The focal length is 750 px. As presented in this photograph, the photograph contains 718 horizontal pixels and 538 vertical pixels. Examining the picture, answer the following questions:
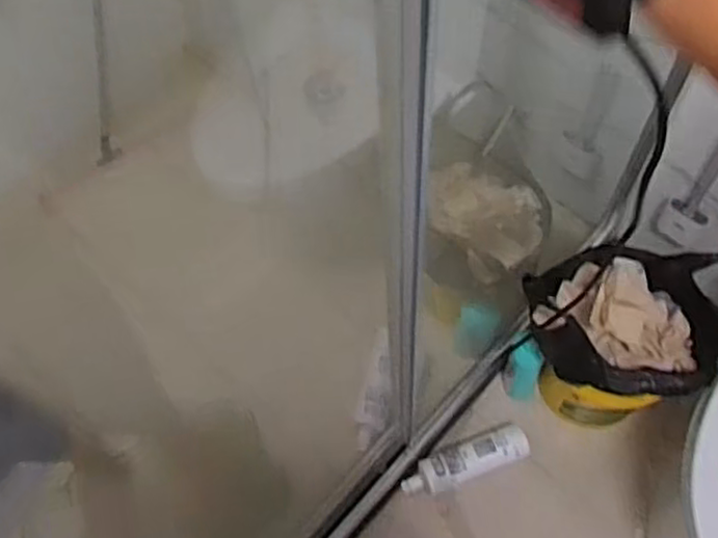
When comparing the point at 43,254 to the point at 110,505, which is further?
the point at 43,254

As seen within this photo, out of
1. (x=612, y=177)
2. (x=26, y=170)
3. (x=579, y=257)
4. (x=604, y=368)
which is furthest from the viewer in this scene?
(x=26, y=170)

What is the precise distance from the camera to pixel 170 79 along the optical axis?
6.409 feet

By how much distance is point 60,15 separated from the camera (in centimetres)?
166.4

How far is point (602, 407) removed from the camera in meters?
1.51

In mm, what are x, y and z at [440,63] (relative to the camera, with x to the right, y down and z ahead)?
(165, -417, 1516)

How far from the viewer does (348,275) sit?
1.73m

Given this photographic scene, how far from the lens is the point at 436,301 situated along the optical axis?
1.59 metres

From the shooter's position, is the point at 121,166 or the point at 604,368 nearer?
the point at 604,368

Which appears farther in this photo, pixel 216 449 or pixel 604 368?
pixel 216 449

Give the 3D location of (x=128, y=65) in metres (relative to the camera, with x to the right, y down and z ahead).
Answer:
(-0.573, -0.505, 1.866)

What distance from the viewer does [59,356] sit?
191.3cm

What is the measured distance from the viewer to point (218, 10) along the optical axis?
1909mm

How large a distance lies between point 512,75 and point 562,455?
2.756 ft

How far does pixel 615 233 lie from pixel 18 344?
4.816ft

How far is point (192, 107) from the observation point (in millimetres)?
2004

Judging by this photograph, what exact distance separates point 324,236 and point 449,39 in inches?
21.42

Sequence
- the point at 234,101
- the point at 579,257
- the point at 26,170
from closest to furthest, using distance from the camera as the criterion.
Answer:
1. the point at 579,257
2. the point at 26,170
3. the point at 234,101

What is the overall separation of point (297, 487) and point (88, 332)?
0.71 metres

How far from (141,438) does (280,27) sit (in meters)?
1.10

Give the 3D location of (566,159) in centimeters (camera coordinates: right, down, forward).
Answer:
(46.9, -24.7, 167.9)

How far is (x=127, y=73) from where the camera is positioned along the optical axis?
6.147ft

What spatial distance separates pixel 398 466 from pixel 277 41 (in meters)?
1.15
